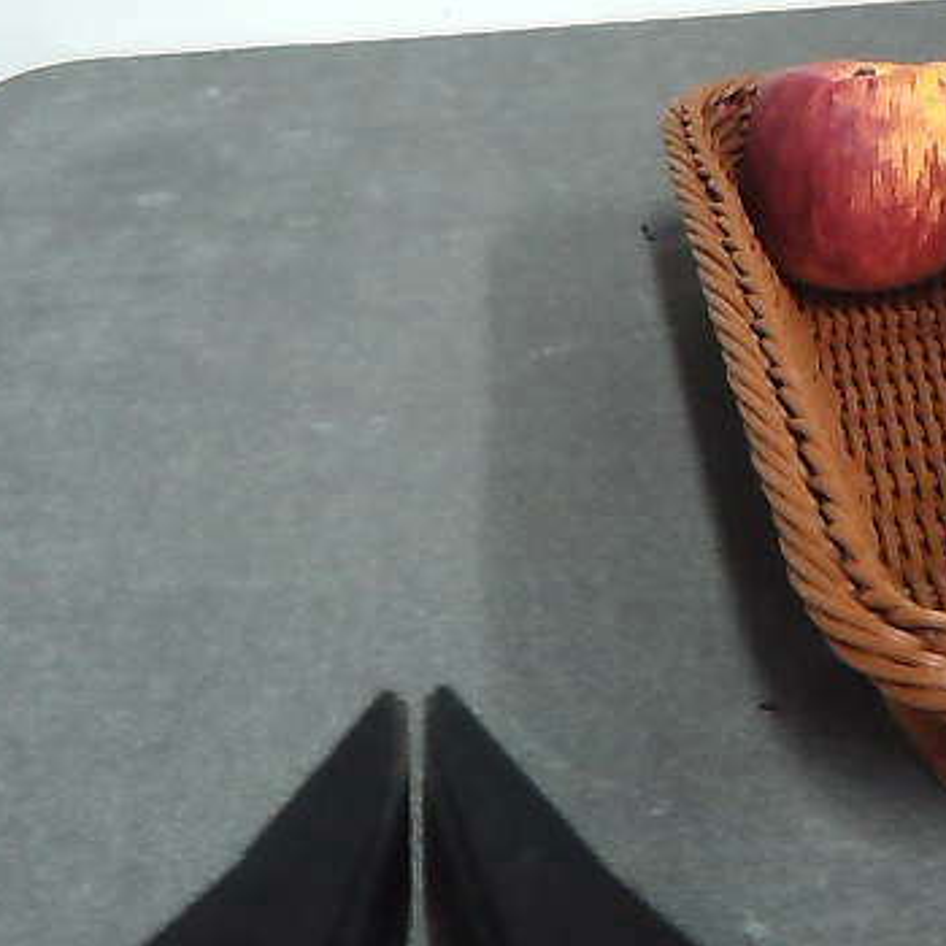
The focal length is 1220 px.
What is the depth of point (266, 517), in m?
0.341
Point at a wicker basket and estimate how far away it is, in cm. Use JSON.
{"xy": [933, 422], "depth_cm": 33.5}
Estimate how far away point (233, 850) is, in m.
0.250
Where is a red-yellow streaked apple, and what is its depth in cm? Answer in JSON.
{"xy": [863, 147], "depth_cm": 35.6}
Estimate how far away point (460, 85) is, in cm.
63.7
